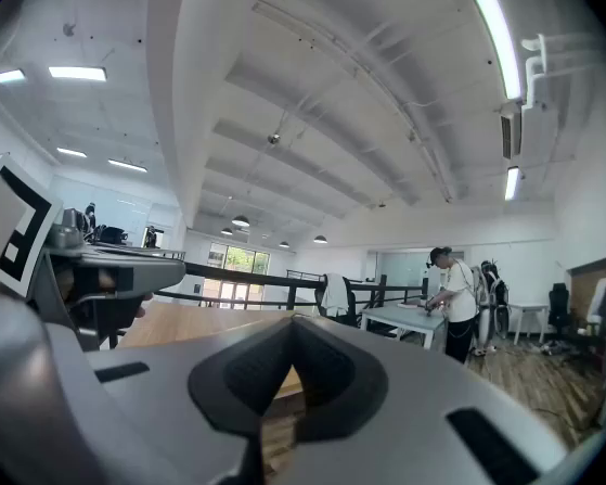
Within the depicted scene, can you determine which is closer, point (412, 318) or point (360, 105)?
point (412, 318)

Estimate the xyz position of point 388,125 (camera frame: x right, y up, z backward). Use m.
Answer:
(1.407, 1.859, -2.126)

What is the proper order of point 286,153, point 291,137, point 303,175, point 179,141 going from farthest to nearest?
point 303,175 → point 286,153 → point 291,137 → point 179,141

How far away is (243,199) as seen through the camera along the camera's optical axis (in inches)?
210.96

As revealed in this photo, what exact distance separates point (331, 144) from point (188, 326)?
348.9cm

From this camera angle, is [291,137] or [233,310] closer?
[233,310]

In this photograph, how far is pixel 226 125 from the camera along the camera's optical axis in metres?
2.620

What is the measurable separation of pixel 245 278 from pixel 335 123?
2.738 metres

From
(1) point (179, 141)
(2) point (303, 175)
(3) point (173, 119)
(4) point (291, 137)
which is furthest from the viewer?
(2) point (303, 175)

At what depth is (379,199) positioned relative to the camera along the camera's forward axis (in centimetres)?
473.7

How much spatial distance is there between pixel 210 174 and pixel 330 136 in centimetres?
363.5

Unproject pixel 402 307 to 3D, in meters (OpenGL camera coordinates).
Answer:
(1.371, -0.889, -1.987)

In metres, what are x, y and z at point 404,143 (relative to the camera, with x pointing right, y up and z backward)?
(1.843, 1.732, -2.395)

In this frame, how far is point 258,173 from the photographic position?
426.2 centimetres

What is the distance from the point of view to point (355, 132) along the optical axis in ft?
8.114

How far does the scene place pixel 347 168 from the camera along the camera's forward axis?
142.69 inches

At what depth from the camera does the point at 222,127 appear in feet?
8.741

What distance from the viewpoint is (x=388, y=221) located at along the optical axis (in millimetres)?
4812

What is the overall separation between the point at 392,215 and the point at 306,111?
3957mm

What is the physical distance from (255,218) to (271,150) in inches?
136.04

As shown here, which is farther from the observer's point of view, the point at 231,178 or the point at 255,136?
the point at 231,178

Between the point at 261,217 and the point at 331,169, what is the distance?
3.525 meters

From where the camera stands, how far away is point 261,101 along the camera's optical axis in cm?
206.6
